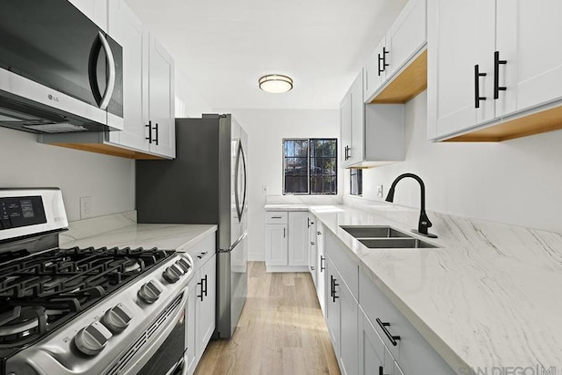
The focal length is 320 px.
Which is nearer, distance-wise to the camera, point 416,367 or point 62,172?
point 416,367

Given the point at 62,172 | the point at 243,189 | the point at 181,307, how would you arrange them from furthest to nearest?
the point at 243,189 > the point at 62,172 > the point at 181,307

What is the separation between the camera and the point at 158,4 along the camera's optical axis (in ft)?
7.51

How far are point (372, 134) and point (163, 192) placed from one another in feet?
5.74

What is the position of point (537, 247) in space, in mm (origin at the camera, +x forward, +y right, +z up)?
(1157, 942, -220)

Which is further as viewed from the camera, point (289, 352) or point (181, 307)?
point (289, 352)

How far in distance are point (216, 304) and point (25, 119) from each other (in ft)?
5.67

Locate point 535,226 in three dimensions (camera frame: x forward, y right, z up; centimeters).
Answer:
(121, 97, -15)

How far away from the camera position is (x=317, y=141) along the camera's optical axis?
5.35 m

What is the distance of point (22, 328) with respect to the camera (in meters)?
0.62

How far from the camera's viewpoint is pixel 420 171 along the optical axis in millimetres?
2317

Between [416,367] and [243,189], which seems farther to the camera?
[243,189]

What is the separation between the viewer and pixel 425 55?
1612 mm

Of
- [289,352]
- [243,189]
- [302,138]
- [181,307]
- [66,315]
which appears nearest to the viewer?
[66,315]

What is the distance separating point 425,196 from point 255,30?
1907 millimetres

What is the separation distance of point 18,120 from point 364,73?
225 centimetres

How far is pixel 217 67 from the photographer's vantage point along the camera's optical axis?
353cm

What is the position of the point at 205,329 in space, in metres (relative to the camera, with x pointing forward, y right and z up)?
(2.13, -0.50, -0.95)

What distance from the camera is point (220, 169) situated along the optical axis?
2.45m

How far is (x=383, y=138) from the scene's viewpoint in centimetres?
266

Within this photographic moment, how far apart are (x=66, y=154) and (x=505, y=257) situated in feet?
7.11

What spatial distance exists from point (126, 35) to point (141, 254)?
3.70 feet

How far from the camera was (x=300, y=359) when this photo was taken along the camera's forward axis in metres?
2.22
